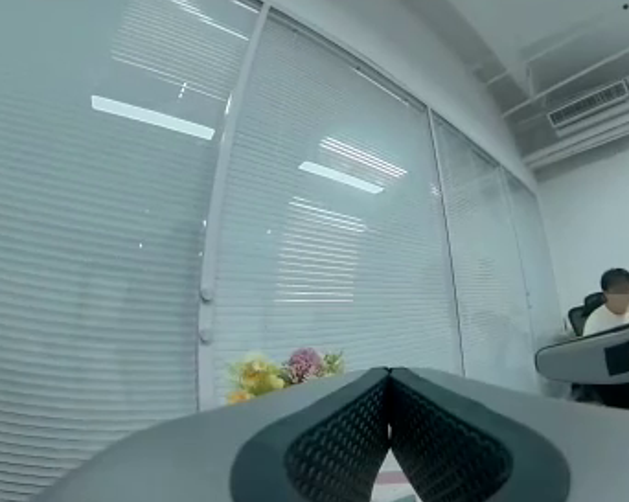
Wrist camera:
The point at (526, 341) is farther from the camera than the point at (269, 201) by 0.75 meters.
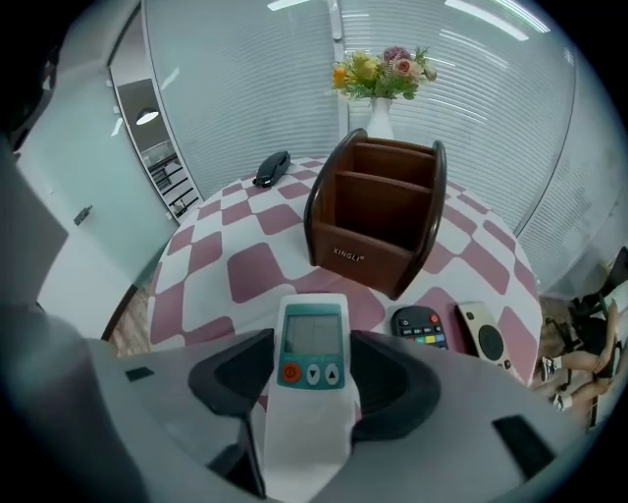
The pink-and-white chequered round bench seen at (245, 271) is farther from the camera than the point at (383, 172) by 0.04 meters.
